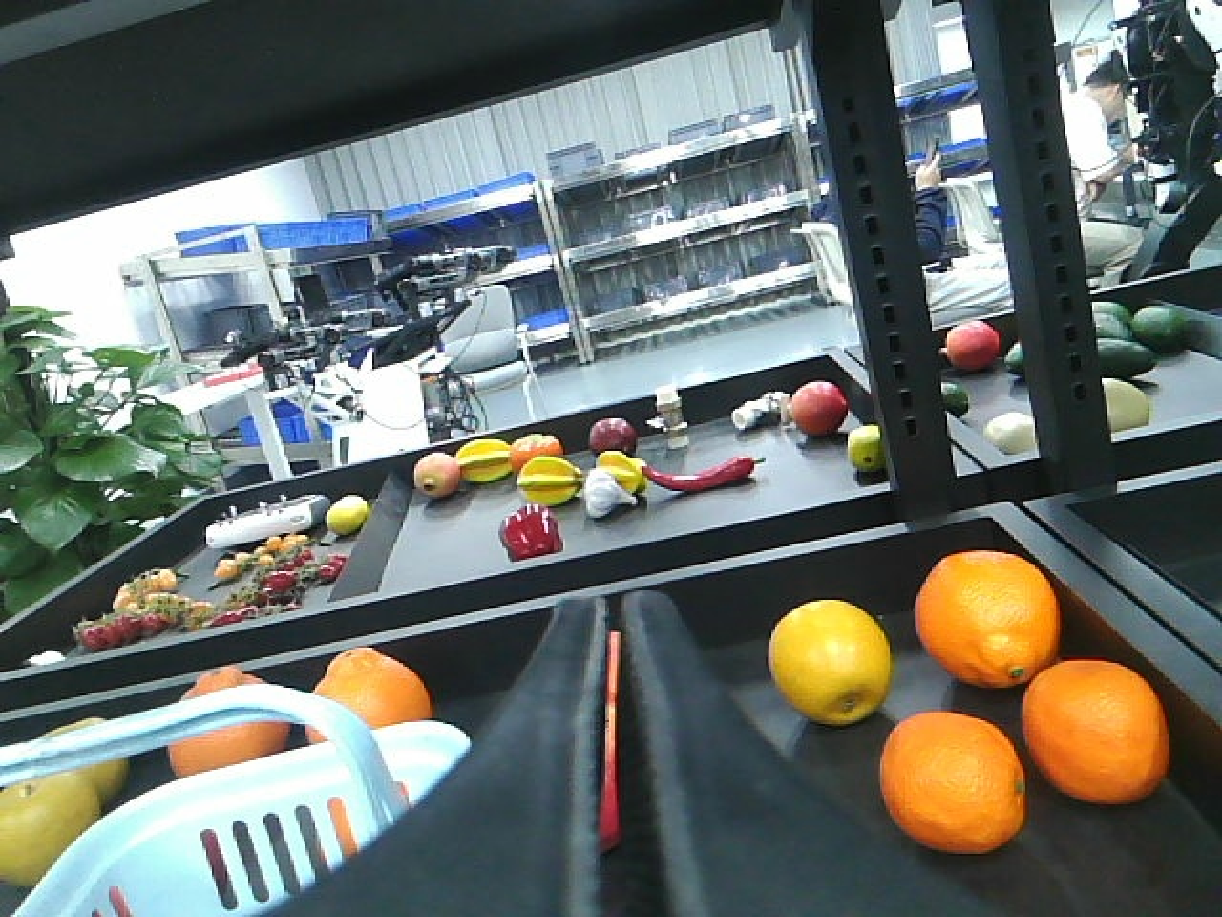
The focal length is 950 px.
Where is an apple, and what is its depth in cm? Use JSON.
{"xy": [440, 472], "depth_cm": 155.9}
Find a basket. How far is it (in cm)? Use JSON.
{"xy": [231, 839], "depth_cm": 49.0}
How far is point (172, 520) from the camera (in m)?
1.606
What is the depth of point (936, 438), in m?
0.825
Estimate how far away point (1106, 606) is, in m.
0.619
